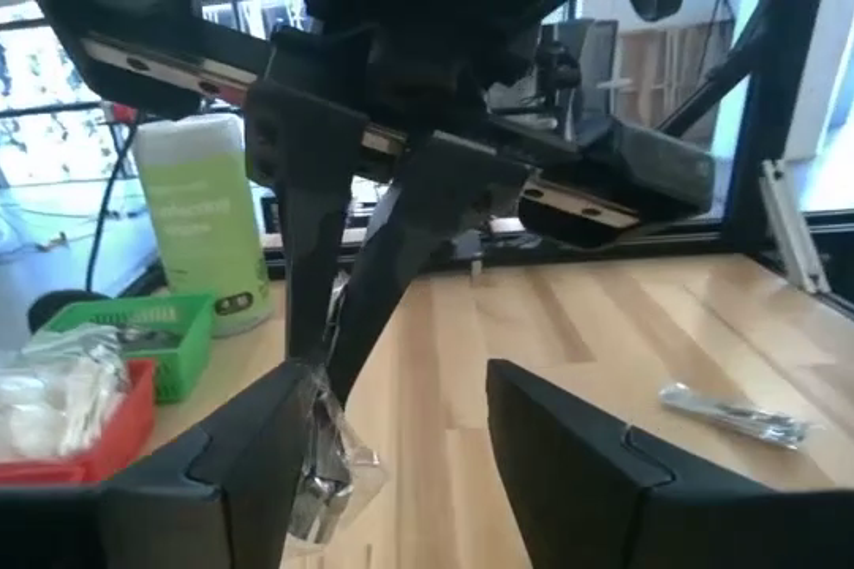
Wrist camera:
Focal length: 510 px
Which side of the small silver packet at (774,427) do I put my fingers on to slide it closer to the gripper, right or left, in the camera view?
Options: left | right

right

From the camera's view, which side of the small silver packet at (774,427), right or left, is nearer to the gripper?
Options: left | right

left

